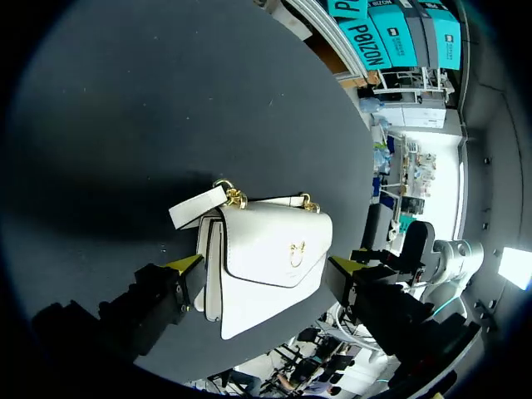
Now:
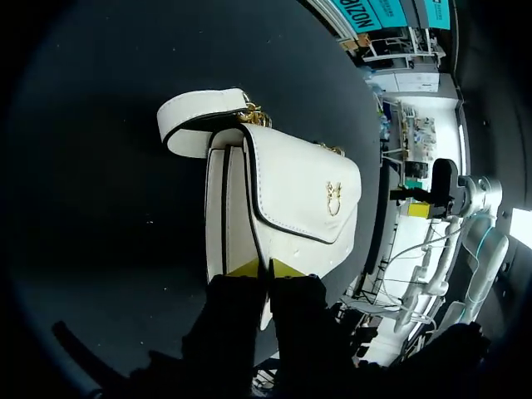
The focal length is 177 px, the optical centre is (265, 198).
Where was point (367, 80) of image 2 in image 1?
[375, 112]
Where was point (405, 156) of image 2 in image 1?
[402, 191]
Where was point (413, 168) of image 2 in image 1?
[410, 203]
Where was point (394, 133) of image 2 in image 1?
[395, 167]
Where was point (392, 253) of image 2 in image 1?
hidden
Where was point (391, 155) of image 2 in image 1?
[389, 189]
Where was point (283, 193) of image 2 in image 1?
[256, 249]
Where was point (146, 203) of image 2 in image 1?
[161, 239]
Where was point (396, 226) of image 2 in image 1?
hidden
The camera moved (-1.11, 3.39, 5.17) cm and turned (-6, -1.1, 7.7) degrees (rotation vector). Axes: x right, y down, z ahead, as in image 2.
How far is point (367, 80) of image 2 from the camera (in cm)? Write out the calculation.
Match in image 1: (375, 112)
Lens distortion: too large to triangulate
Estimated depth ≈ 231.0 cm
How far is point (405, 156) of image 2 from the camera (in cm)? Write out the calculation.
Match in image 1: (402, 191)
Lens distortion: too large to triangulate
Estimated depth ≈ 310.0 cm
